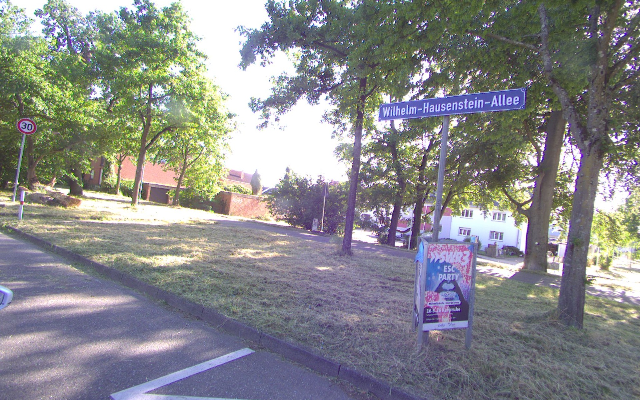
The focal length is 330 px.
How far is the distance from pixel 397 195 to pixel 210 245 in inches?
589

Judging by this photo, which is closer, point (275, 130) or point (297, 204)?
point (275, 130)

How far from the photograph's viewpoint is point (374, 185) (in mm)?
26937

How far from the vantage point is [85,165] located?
20.0 metres

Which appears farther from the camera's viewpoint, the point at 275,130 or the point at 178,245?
the point at 275,130

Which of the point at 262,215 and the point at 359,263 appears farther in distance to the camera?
the point at 262,215

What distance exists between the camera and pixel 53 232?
790cm

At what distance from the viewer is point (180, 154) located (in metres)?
29.3

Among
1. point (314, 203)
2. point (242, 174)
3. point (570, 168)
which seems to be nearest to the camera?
point (570, 168)

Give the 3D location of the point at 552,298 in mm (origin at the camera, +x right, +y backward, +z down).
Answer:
(5802, -8267, 2173)

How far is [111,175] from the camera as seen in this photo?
39.7 metres

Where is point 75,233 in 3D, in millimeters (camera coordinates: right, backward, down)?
(-6063, -8101, 585)

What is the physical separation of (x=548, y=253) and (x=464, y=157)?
21.7 ft

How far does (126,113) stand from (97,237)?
11.0 meters

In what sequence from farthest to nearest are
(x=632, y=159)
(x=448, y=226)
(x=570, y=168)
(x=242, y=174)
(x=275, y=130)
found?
(x=242, y=174) → (x=448, y=226) → (x=570, y=168) → (x=632, y=159) → (x=275, y=130)

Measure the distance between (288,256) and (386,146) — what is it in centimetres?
1767

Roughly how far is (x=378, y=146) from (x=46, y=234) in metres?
19.2

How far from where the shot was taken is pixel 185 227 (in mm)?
13029

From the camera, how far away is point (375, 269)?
8386mm

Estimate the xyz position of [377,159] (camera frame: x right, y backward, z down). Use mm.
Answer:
(4762, -27890, -4011)

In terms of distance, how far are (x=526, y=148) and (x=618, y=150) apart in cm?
287

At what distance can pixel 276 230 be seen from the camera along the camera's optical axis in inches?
723

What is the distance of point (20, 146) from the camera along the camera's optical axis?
65.2ft
